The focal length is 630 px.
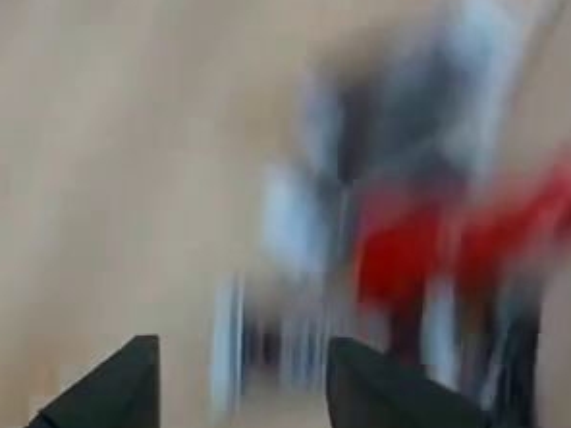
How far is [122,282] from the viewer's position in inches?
8.03

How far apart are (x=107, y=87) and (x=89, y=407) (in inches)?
6.74

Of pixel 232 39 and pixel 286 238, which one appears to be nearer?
pixel 286 238

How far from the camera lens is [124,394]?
0.252 feet

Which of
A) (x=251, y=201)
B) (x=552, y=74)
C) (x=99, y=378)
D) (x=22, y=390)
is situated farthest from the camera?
(x=552, y=74)

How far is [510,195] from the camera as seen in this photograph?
232 mm

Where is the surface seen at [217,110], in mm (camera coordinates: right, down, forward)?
(-25, -37, 226)

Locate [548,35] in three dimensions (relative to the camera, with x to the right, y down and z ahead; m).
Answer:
(0.096, -0.065, 0.252)

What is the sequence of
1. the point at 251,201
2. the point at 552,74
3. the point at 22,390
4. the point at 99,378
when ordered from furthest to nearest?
1. the point at 552,74
2. the point at 251,201
3. the point at 22,390
4. the point at 99,378

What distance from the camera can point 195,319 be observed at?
0.204 m

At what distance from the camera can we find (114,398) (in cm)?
7.5

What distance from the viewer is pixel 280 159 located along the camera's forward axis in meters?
0.224

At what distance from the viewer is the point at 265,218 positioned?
0.216m

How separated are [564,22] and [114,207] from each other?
0.180 meters

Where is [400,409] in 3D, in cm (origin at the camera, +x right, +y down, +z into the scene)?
(1.4, 2.4, 7.9)

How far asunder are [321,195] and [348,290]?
3.3cm

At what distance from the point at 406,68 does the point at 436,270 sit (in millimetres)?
79

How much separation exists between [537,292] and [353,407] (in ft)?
0.470

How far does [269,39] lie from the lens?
237 millimetres

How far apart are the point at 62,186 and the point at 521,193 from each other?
6.30 inches

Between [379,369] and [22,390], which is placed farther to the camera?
[22,390]

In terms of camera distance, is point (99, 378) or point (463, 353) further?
point (463, 353)

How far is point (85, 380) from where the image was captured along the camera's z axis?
0.265ft
